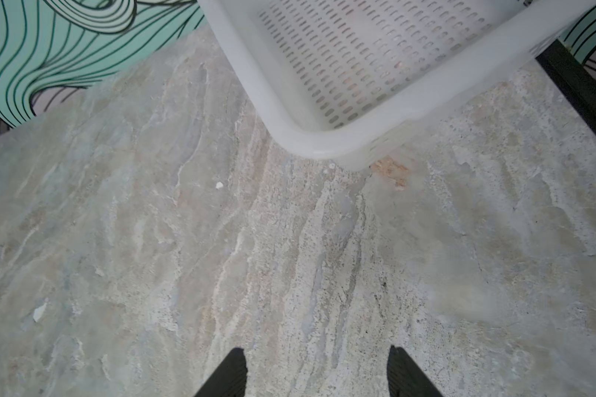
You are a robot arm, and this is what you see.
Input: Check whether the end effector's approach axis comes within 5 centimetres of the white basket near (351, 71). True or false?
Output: false
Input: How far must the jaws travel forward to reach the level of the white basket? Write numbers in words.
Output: twenty-three centimetres
